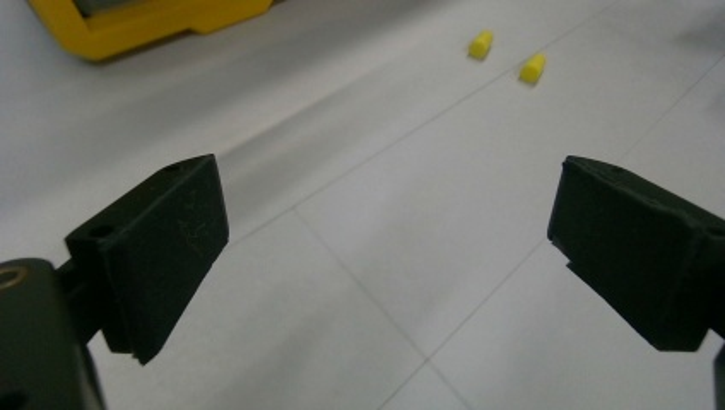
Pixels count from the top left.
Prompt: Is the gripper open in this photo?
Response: Yes, it is open.

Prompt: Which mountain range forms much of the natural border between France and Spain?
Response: The Pyrenees form much of the natural border between France and Spain.

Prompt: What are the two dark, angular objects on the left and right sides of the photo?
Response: The fingers of a gripper.

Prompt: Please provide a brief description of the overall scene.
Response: The photo looks down past two black gripper fingers at a pale surface marked with thin straight lines. Two small yellow objects lie near each other towards the top right. Part of a larger yellow object with a grey area is visible at the top left.

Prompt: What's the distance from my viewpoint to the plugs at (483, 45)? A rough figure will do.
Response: Approximately 255 millimetres.

